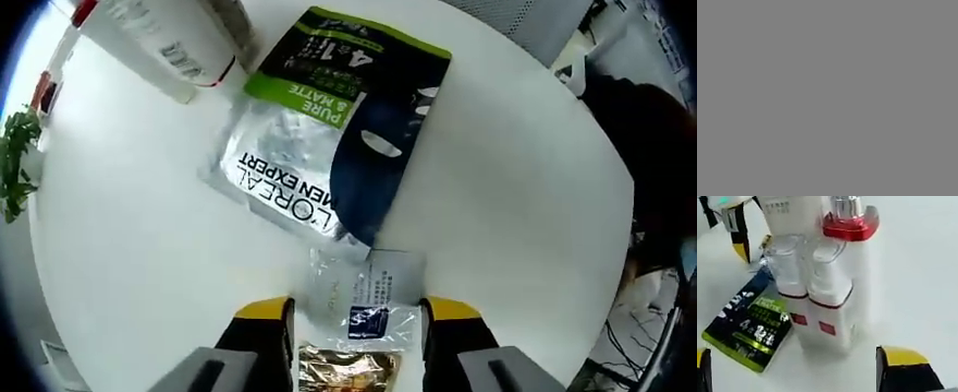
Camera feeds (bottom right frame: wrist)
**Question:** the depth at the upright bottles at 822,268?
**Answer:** 13.5 centimetres.

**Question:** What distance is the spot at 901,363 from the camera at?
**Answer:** 9.8 centimetres.

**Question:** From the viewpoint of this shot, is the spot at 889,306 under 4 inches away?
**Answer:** No.

